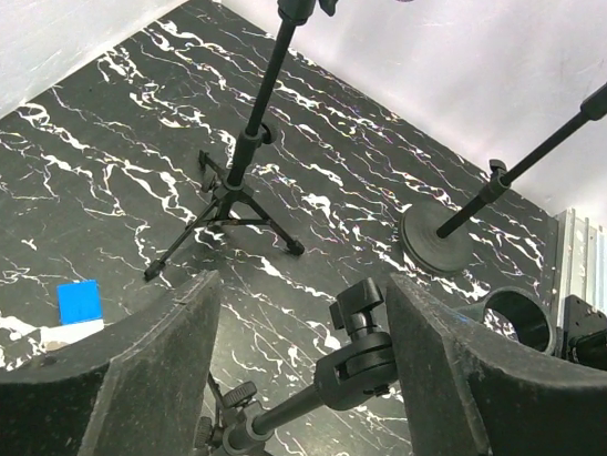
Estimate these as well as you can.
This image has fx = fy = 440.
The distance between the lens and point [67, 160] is 48.7 cm.
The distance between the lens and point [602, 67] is 58.9 cm.
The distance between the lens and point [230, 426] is 28.7 cm.
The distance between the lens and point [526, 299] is 15.7 cm.
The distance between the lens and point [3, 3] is 42.1 cm.
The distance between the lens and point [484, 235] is 65.7 cm.
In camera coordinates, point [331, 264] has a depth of 53.5 cm.
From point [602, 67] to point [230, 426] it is 65.4 cm.
